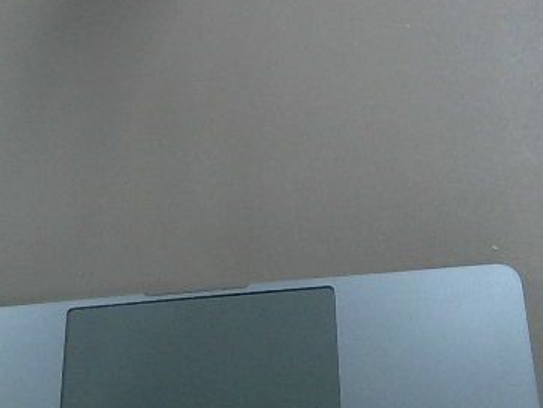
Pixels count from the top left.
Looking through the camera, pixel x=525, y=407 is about 11 in away.
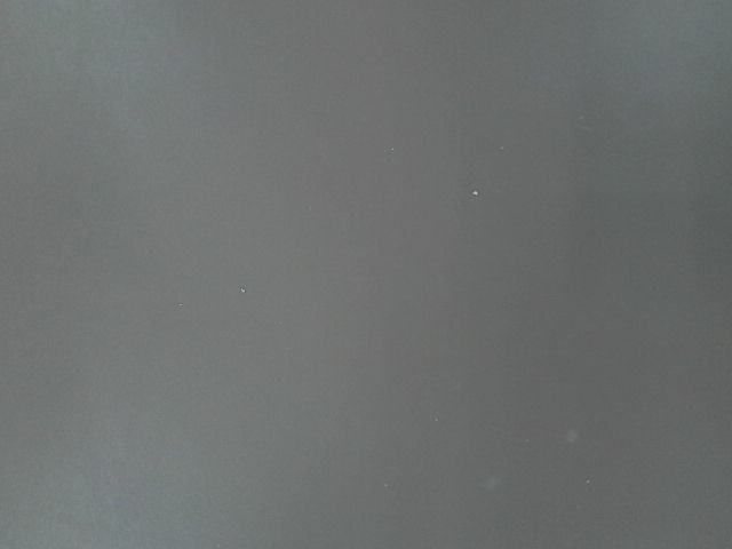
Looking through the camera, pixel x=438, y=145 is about 15 in away.
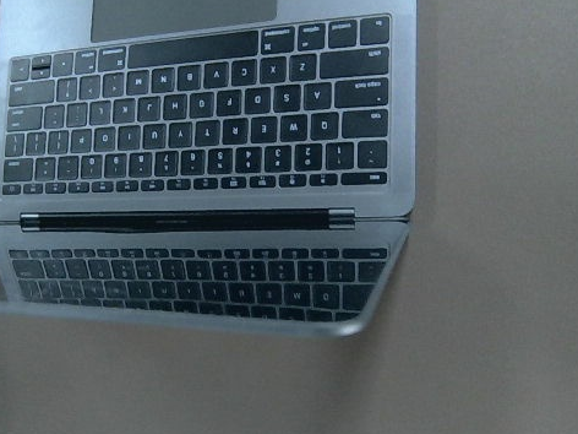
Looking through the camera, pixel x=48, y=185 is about 15 in away.
